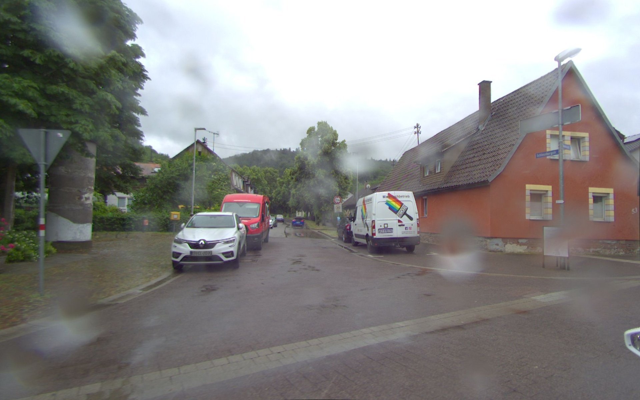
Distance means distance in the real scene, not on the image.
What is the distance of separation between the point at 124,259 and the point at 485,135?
1647cm

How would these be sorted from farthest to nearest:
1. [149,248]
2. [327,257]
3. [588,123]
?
[588,123], [149,248], [327,257]

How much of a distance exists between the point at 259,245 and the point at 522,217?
1121 centimetres

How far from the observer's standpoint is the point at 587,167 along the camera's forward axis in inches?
566

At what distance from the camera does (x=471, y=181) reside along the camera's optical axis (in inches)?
565

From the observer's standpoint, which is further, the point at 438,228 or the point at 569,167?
the point at 438,228

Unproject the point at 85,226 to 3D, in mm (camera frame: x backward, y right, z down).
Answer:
(-12221, -8826, 859)

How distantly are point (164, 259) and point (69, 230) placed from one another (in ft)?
15.1

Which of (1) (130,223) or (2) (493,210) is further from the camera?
(1) (130,223)

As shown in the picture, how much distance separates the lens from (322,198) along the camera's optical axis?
4499 cm

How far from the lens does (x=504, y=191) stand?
13633mm

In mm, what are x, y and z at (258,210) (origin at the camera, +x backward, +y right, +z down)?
(-14503, -2835, 358)

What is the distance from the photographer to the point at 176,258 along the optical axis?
8.31 m

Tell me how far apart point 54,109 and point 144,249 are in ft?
16.9

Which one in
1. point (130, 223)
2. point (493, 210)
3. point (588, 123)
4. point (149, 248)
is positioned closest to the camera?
point (149, 248)

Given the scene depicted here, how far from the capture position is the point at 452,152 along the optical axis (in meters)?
18.3

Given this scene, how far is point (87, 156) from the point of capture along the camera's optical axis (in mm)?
12139

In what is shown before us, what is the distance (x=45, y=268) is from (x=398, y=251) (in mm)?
11235

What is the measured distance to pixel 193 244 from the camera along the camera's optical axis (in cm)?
842

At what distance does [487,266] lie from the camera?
975 cm

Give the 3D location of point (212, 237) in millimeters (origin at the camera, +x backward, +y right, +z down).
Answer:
(-8644, -2904, 893)

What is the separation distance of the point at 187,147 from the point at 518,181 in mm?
32646

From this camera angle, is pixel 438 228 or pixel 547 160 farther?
pixel 438 228
